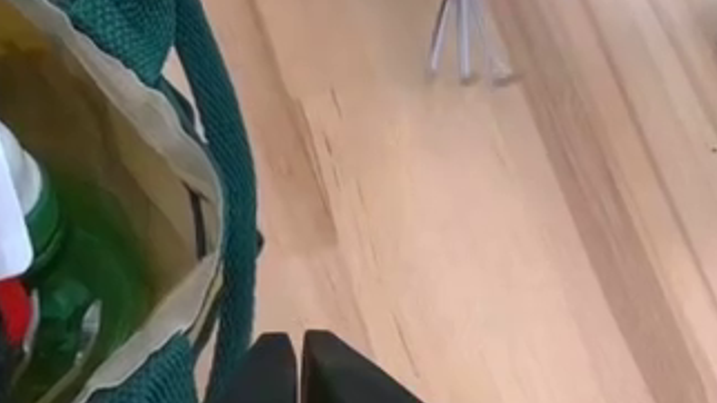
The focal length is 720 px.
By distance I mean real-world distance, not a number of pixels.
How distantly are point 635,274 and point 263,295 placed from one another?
0.172 meters

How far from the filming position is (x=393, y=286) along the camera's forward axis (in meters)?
0.328

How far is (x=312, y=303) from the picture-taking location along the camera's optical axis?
317mm

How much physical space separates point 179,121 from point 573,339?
23.1cm

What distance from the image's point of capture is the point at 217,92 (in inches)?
7.51

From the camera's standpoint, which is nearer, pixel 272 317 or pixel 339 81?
pixel 272 317

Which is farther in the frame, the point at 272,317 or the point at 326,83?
the point at 326,83

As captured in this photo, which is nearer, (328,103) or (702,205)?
(328,103)

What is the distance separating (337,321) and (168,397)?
0.539 ft

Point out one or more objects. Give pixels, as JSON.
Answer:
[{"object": "green spray bottle", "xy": [63, 268]}]

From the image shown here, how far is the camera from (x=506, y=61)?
37.6 cm

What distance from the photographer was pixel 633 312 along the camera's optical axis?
0.350 meters

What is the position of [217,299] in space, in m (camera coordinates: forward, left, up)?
(0.179, 0.036, -0.025)

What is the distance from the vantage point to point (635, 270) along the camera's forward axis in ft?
1.172

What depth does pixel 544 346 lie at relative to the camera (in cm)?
33.6

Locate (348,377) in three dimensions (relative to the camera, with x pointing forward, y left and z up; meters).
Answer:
(0.087, 0.001, -0.021)

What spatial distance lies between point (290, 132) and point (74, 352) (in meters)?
0.161

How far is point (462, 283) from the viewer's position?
13.21 inches
